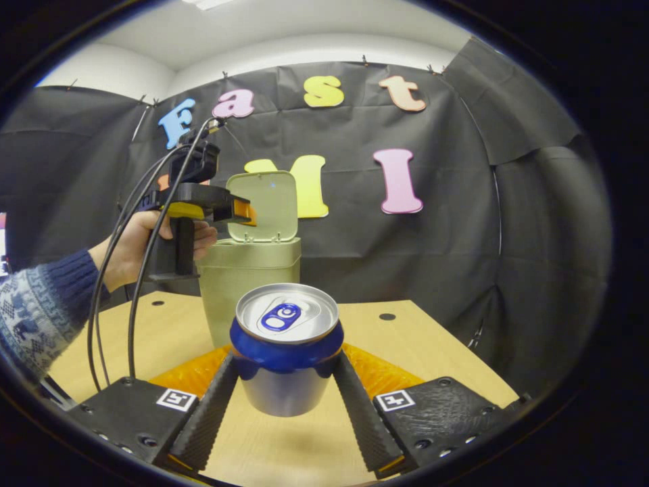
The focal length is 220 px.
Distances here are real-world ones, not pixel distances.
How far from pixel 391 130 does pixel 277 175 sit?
0.592 metres

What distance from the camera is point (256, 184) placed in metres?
0.523

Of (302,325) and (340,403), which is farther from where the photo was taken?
(340,403)

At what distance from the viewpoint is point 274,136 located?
32.95 inches

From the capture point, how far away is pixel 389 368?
0.096 meters

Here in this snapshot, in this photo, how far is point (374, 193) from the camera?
79.1cm

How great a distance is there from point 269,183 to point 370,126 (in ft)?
1.940

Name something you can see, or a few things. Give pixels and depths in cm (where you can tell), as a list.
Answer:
- patterned knitted sleeve (36,311)
- pale wooden desktop (428,352): 41.4 cm
- blue-and-silver aluminium pop can (286,348): 8.9 cm

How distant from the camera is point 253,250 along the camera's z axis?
0.354 m

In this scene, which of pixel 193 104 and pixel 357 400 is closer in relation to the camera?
pixel 357 400

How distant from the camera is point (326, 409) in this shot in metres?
0.258

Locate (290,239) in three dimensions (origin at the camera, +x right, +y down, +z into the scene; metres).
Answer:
(-0.085, -0.013, 0.540)

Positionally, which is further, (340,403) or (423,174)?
(423,174)

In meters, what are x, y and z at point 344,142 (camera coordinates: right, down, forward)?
(0.098, -0.476, 0.813)

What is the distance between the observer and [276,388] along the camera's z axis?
9.1 cm

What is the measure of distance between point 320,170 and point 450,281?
73.6 centimetres

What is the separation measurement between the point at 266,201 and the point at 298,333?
0.490 metres

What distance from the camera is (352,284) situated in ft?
2.688
